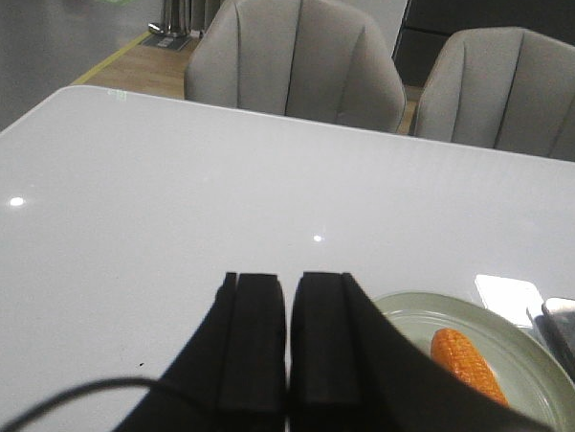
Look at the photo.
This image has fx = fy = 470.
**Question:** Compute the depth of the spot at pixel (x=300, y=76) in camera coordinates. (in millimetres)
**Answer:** Somewhere near 1124 millimetres.

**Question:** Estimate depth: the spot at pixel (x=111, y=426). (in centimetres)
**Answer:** The depth is 34.9 centimetres.

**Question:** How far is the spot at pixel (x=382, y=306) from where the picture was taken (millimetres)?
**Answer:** Looks like 451 millimetres.

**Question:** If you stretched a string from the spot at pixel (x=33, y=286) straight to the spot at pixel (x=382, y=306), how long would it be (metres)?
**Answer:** Estimated: 0.328 metres.

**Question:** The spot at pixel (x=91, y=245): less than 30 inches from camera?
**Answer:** Yep

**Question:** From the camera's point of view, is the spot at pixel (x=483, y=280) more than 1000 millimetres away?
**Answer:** Nope

